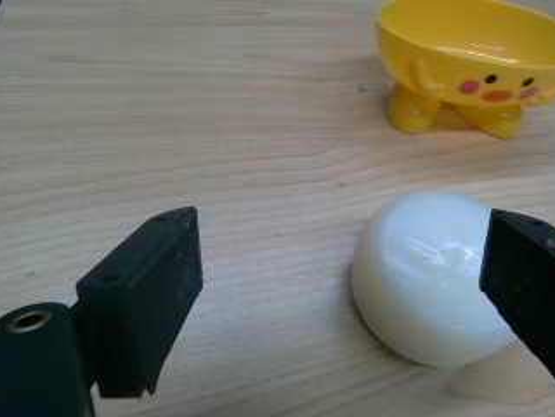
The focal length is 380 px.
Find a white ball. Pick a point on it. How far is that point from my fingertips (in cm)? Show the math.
Where the fingertips would meet: pixel (337, 233), depth ≈ 11.4 cm
White ball: pixel (425, 308), depth ≈ 12.7 cm
Forward = object depth - fingertip depth = 12.7 - 11.4 = 1.3 cm
Right of the fingertips ≈ 3.1 cm
Down from the fingertips ≈ 2.6 cm
Distance = √(forward² + right² + down²) = √(1.3² + 3.1² + 2.6²) = 4.2 cm
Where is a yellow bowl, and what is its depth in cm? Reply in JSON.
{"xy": [500, 37], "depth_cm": 24.0}
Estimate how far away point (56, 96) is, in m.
0.21
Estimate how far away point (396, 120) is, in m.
0.23
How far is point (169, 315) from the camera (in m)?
0.08
